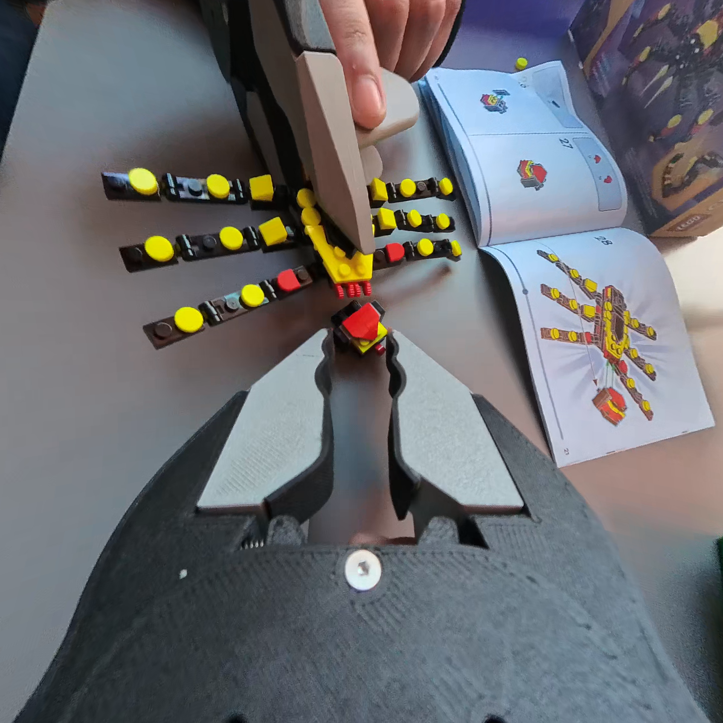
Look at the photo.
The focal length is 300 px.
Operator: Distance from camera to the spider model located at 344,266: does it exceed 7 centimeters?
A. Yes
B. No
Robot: A. Yes
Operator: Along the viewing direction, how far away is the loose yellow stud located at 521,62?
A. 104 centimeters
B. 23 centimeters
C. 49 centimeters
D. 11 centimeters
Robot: B. 23 centimeters
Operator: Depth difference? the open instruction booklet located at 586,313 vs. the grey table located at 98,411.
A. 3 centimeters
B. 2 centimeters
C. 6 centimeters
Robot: A. 3 centimeters
